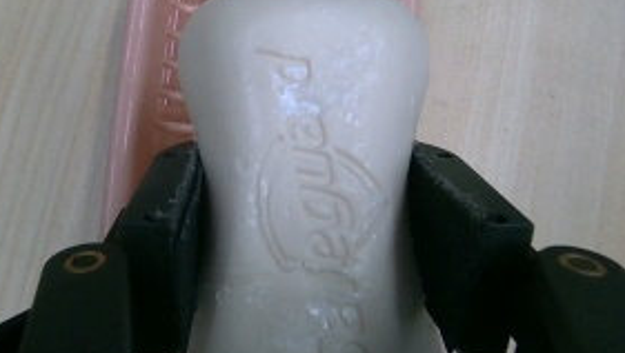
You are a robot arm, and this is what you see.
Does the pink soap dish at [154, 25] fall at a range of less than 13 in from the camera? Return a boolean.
true

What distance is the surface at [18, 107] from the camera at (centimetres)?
15.7 cm.

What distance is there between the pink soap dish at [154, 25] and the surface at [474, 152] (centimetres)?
Around 11.5 cm.

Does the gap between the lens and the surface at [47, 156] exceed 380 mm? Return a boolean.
false

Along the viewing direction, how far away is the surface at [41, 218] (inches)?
6.1 in from the camera.

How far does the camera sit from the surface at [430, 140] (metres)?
0.172 m or so.

